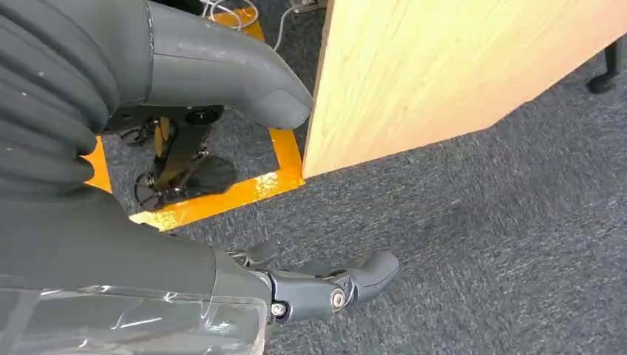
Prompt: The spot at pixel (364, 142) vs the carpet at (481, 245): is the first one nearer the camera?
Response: yes

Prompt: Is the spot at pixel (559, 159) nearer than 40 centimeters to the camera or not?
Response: no

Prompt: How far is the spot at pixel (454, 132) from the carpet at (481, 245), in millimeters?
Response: 293

